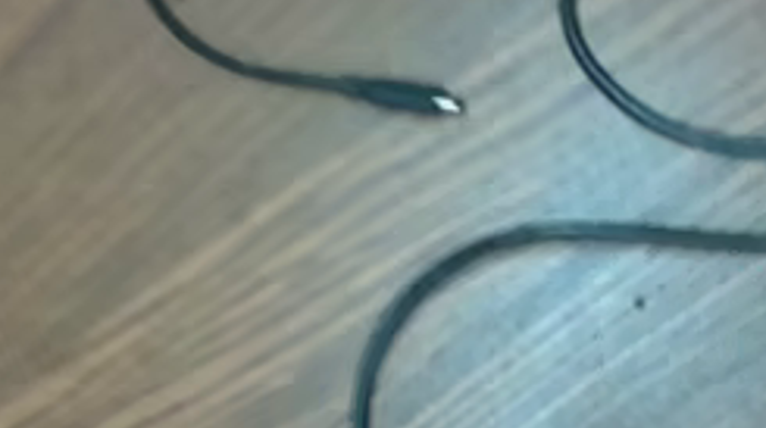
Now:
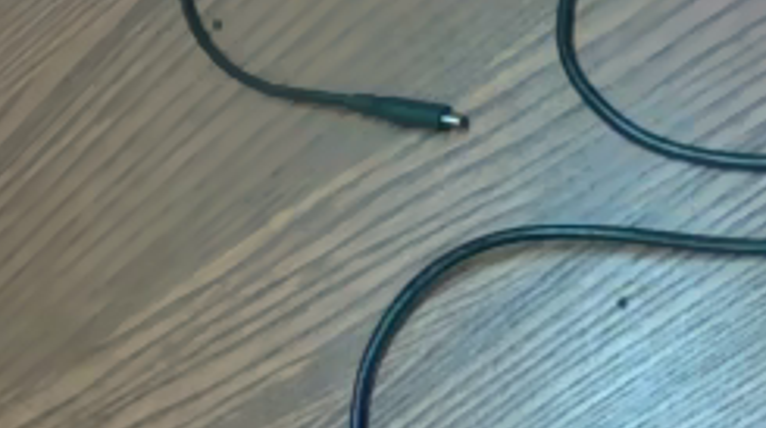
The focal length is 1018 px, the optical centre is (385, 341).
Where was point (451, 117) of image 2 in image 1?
[446, 100]
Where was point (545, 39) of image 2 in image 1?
[547, 12]
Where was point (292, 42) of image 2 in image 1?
[263, 14]
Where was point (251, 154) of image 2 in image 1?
[225, 141]
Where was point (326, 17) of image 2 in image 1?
out of view
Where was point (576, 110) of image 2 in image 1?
[584, 93]
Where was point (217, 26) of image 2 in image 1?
out of view
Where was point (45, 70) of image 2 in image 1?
out of view
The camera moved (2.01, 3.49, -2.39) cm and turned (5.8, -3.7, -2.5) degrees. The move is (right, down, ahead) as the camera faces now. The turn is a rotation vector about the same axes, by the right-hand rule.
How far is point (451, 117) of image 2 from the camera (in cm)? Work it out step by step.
Same point in image 1: (446, 100)
Lens distortion: small
With the camera's turn undone = (446, 100) rotated by (-5.8, 3.7, 2.5) degrees = (519, 210)
Shift in y = 210 - 117 = 93 px
Pixels from centre = 210 - 341 = -131 px
Depth = (focal length * move down - pixels from centre * move ahead) / shift = (1018 * 3.49 - (-131) * (-2.39)) / 93 = (3552.82 - 313.09) / 93 = 3239.73 / 93 = 34.8 cm
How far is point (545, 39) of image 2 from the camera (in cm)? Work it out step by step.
Same point in image 1: (547, 12)
Lens distortion: small
With the camera's turn undone = (547, 12) rotated by (-5.8, 3.7, 2.5) degrees = (622, 128)
Shift in y = 128 - 39 = 89 px
Pixels from centre = 128 - 341 = -213 px
Depth = (focal length * move down - pixels from centre * move ahead) / shift = (1018 * 3.49 - (-213) * (-2.39)) / 89 = (3552.82 - 509.07) / 89 = 3043.75 / 89 = 34.2 cm
